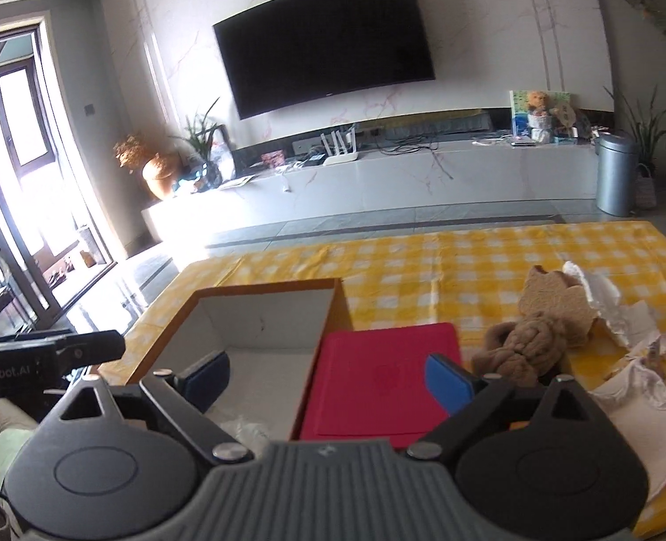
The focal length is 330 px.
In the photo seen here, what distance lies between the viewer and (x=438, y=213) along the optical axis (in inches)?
63.67

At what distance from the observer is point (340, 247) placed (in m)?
0.669

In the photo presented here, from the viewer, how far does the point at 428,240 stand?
61.0 centimetres

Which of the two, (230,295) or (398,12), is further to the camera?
(398,12)

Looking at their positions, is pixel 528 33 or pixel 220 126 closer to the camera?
pixel 528 33

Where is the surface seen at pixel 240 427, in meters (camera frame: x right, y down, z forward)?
(-0.108, 0.183, 0.346)

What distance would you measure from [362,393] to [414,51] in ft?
5.666

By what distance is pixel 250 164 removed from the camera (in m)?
2.116

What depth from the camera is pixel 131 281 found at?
1.869m

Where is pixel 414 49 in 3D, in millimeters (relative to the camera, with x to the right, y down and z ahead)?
(422, -1134, 1384)

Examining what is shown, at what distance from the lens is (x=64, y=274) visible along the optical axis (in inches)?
95.39

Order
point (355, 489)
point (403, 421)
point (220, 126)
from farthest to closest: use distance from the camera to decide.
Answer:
point (220, 126) → point (403, 421) → point (355, 489)

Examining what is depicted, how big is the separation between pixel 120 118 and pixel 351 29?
6.379 feet

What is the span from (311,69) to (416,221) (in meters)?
1.007

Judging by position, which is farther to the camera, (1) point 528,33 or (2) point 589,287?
(1) point 528,33

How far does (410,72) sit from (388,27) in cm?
27.6

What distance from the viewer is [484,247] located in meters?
0.546

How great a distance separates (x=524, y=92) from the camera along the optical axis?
55.30 inches

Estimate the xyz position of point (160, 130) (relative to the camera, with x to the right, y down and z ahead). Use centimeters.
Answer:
(-129.0, -105.7, 207.5)

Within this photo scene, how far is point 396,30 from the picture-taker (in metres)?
1.344

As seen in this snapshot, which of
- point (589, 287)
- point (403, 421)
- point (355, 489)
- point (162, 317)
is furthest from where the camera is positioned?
point (162, 317)

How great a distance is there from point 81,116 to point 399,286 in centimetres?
264.3

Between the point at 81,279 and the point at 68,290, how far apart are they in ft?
0.522
